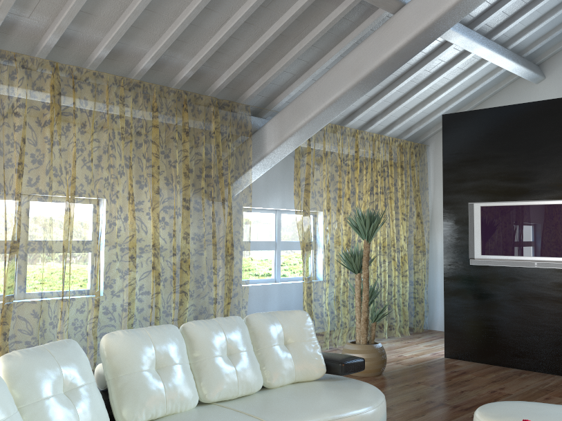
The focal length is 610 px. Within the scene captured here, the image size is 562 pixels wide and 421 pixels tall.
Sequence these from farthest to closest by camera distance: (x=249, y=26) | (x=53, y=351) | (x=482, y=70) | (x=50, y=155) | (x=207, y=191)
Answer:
(x=207, y=191)
(x=50, y=155)
(x=482, y=70)
(x=249, y=26)
(x=53, y=351)

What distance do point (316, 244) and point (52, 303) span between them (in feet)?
18.8

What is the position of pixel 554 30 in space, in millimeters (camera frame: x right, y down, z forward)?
(3139, -2066, 7000)

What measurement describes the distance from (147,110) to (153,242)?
358 cm

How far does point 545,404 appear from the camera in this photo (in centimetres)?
340

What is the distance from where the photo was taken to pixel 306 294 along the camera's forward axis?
15507 millimetres

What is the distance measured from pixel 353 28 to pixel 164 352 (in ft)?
12.6

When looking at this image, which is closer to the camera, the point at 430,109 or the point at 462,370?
the point at 462,370

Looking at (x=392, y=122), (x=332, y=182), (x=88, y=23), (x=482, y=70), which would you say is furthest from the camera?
(x=332, y=182)

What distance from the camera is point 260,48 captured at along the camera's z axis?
5437mm

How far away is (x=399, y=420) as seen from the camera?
4291 millimetres

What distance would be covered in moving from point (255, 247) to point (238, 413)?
179 inches

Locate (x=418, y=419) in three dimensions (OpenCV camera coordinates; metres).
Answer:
(0.95, 1.45, 4.31)

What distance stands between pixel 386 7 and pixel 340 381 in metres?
3.14

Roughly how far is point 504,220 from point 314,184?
7133mm

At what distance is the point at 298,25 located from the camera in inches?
213

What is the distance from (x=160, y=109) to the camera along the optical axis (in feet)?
34.2

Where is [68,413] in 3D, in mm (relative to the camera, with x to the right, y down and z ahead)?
(-856, 816, 2498)

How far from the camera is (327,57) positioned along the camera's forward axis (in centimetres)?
597

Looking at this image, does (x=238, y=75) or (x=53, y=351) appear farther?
(x=238, y=75)

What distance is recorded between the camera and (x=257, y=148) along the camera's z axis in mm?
6322

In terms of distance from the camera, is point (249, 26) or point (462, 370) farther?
point (462, 370)

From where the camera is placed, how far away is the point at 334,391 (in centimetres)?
348
